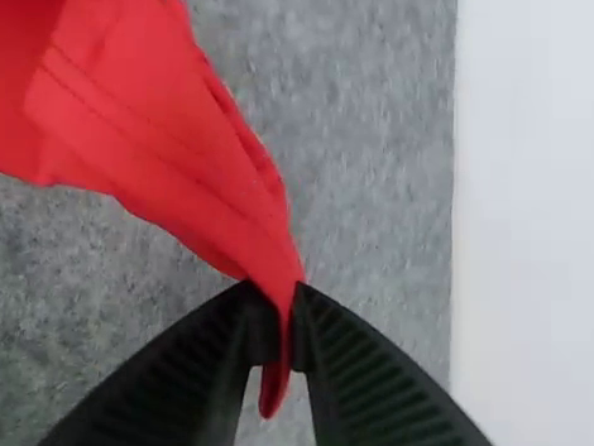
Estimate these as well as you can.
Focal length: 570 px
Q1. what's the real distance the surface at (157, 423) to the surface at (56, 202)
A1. 14.8 cm

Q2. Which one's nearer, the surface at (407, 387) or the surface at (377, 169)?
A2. the surface at (407, 387)

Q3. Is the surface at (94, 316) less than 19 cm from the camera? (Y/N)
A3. N

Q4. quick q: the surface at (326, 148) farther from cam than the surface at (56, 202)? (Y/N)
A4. Y

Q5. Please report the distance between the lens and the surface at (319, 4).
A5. 26.1 cm

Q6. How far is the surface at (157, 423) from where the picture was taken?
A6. 8.9 cm

